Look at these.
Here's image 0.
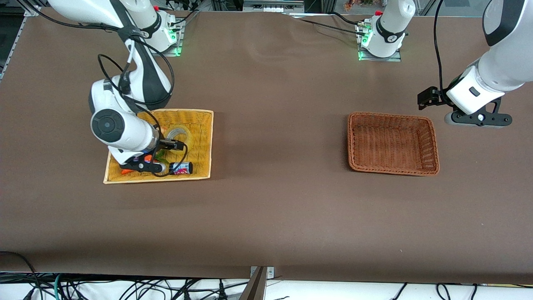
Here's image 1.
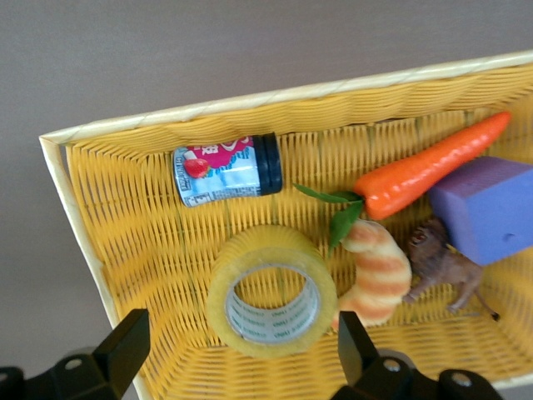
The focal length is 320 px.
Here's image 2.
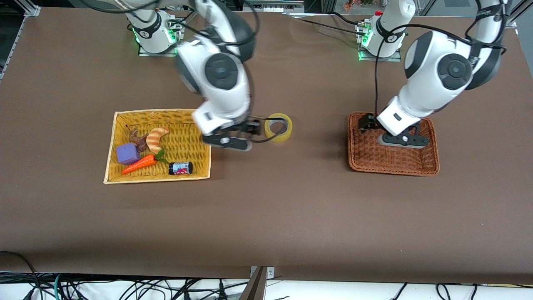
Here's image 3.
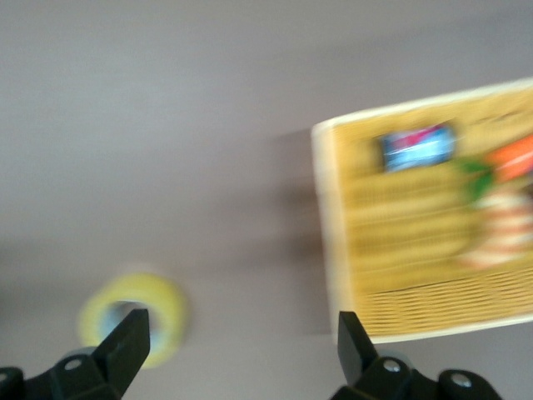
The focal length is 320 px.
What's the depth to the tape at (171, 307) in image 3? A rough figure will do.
Depth: 0.42 m.
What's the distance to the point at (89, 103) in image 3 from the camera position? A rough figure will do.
I'd estimate 0.39 m.
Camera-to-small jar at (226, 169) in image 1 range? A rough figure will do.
Depth: 0.24 m.
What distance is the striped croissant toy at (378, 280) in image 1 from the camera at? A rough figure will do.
Roughly 0.29 m from the viewpoint.
